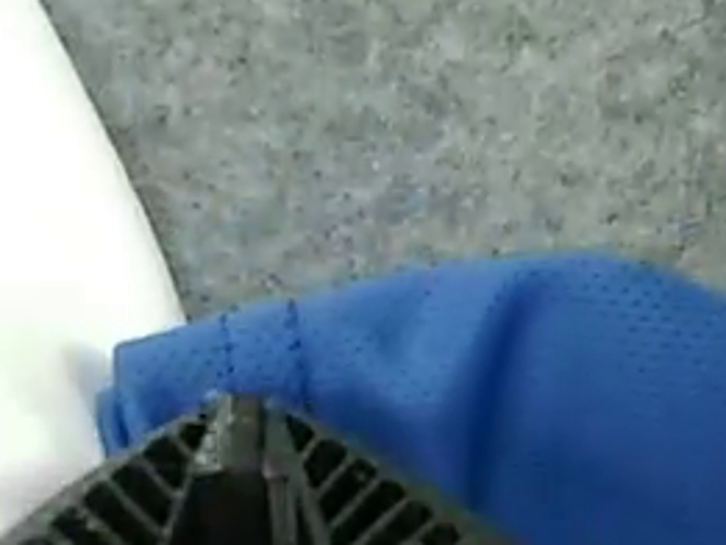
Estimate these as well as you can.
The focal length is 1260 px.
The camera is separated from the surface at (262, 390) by 13.1 centimeters.
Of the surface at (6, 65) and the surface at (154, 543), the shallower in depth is the surface at (154, 543).
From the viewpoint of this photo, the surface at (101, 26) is 14.7 centimeters away.
